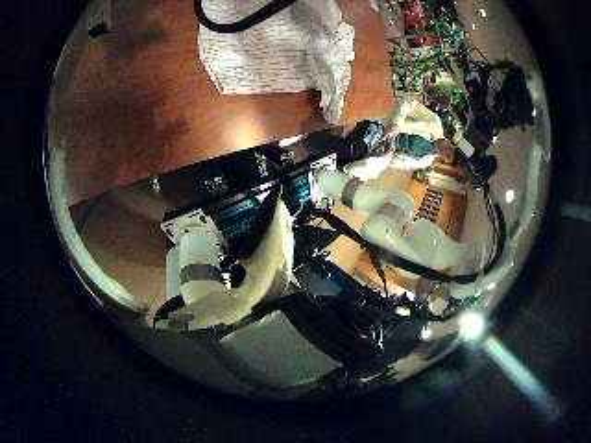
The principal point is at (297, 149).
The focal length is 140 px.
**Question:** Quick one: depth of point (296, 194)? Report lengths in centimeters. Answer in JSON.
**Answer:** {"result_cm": 45.9}

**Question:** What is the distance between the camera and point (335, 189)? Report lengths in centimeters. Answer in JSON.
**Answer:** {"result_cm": 42.0}

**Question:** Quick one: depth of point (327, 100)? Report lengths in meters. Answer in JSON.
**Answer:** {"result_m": 0.324}

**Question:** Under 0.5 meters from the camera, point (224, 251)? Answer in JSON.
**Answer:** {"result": true}

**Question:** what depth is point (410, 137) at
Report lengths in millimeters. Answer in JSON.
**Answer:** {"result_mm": 934}

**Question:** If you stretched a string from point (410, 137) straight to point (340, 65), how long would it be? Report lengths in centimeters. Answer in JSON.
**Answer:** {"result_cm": 97.8}

